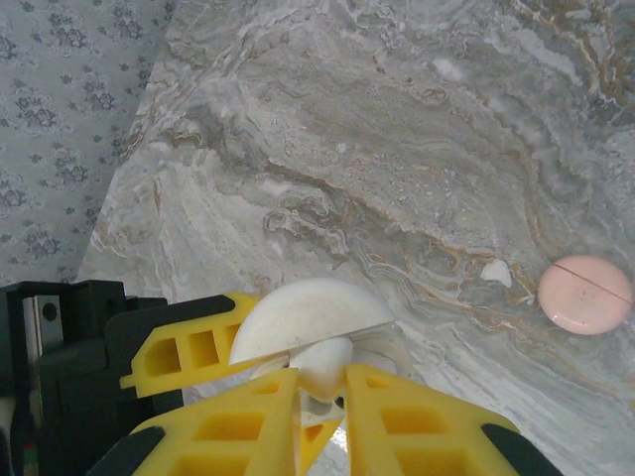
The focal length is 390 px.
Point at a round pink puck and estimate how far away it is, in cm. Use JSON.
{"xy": [585, 294], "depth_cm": 23.5}
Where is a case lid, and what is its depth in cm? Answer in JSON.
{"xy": [308, 309], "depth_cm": 10.0}
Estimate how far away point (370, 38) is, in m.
0.380
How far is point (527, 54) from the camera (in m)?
0.302
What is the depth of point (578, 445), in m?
0.239
